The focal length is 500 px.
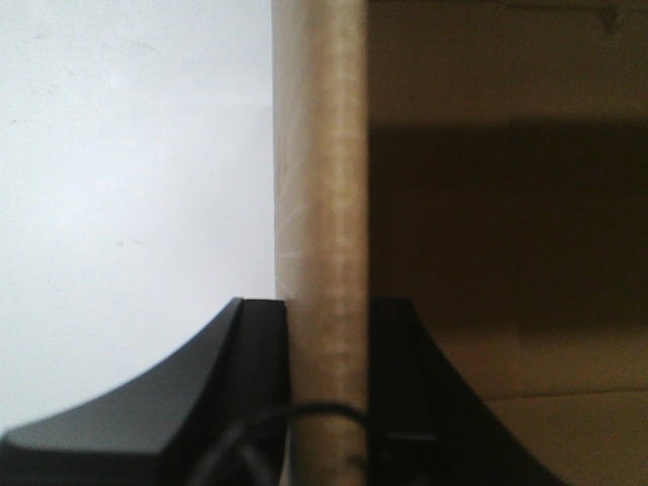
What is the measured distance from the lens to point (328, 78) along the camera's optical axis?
0.268 feet

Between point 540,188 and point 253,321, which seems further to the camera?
point 540,188

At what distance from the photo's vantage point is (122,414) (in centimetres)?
6.7

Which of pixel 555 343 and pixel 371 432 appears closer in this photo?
pixel 371 432

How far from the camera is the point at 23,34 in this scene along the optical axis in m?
0.350

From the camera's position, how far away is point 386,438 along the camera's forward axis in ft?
0.232

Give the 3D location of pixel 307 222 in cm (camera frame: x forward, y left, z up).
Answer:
(8.9, 0.1, 0.0)

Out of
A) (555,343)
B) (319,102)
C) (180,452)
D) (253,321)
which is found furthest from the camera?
(555,343)

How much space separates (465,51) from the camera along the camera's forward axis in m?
0.335

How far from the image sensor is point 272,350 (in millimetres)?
94

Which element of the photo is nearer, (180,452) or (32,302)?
(180,452)

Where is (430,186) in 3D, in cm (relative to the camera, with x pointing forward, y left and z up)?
(32.8, -7.8, 2.2)

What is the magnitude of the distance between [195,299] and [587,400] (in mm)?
261

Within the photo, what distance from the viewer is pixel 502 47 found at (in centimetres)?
34.1

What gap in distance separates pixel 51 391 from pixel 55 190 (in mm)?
132

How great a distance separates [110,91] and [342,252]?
0.328m

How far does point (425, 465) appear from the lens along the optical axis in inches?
2.69

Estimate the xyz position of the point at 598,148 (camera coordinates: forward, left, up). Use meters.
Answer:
(0.345, -0.196, 0.049)

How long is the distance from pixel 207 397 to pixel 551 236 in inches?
12.33

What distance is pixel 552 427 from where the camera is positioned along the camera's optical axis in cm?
30.8

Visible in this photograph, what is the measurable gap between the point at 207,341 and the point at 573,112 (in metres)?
0.334

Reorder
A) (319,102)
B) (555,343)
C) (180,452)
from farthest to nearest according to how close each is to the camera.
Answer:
(555,343) → (319,102) → (180,452)

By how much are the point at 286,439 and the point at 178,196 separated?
11.34 inches
